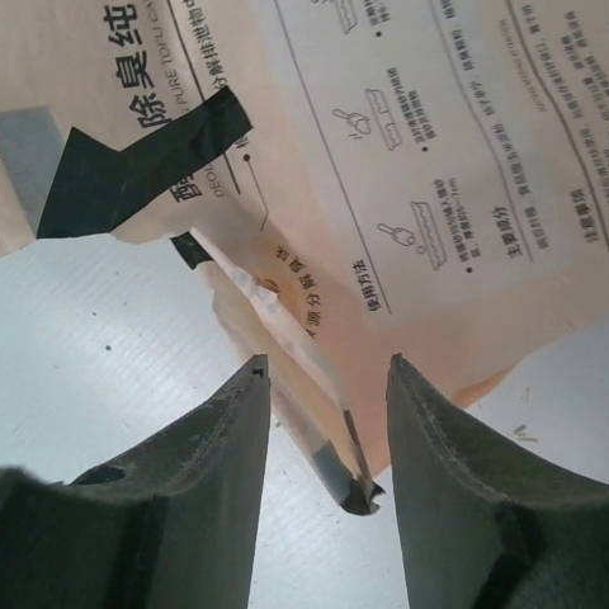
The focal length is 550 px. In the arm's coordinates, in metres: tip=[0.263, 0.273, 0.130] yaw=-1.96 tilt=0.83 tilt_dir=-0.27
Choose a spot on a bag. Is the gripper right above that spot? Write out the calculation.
Bag: pixel (503, 152)
Where the gripper would land: (345, 345)
Error right in the picture ~ 0.053 m
Error up in the picture ~ 0.066 m
Picture right, in the arm's axes = (cos(yaw), sin(yaw)) = (cos(-1.96), sin(-1.96)) = (-0.379, -0.925)
Picture up, in the arm's axes = (-sin(yaw), cos(yaw)) = (0.925, -0.379)
Move = error right * picture right + error up * picture up = 0.053 * (-0.379, -0.925) + 0.066 * (0.925, -0.379) = (0.041, -0.074) m
Goal = tip + move = (0.263, 0.273) + (0.041, -0.074) = (0.304, 0.199) m
Length of the move = sqrt(0.041**2 + (-0.074)**2) = 0.085 m
Lined up (within 0.02 m)? 0.085 >= 0.02, so no
